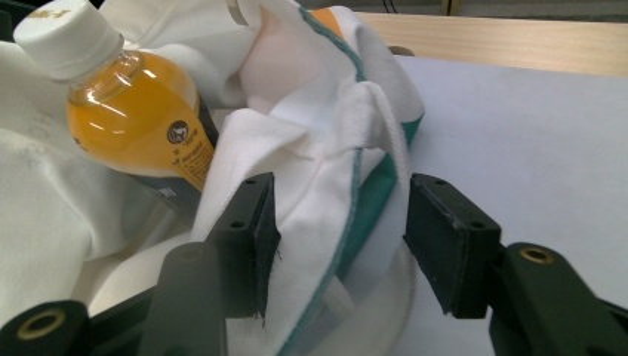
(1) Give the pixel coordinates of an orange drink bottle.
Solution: 134,117
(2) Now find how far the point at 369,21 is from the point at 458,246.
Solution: 14.8 in
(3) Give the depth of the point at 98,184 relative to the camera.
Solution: 6.6 in
